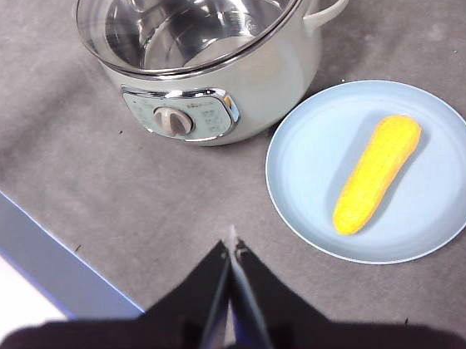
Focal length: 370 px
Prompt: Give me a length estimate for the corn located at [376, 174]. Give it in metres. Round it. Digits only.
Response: 0.13

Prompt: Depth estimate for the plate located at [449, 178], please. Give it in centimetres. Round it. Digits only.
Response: 36

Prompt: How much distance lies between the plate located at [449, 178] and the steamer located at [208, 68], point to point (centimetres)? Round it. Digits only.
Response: 25

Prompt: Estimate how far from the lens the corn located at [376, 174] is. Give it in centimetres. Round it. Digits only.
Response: 34

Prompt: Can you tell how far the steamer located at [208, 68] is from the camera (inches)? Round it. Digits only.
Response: 13

